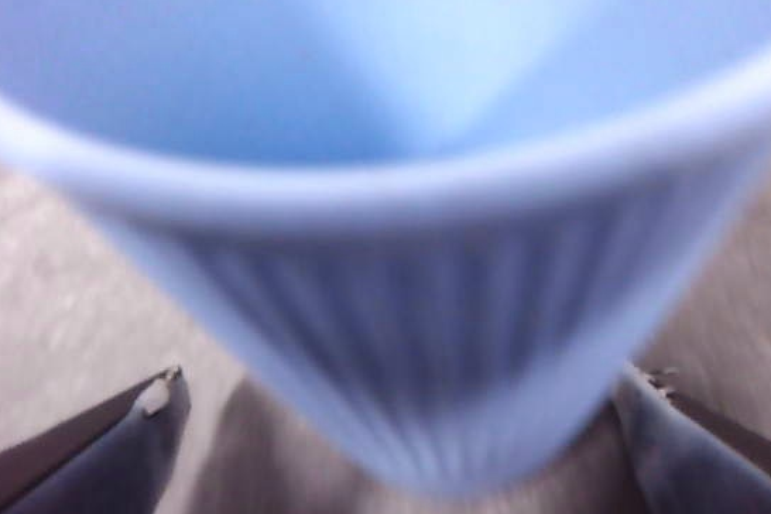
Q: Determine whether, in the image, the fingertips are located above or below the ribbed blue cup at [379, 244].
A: The fingertips appear below the ribbed blue cup at [379, 244] in the image.
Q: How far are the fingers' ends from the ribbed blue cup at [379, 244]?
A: I estimate 8.1 centimeters.
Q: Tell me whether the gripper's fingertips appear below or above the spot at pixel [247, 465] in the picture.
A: In the picture, the gripper's fingertips are above the spot at pixel [247, 465].
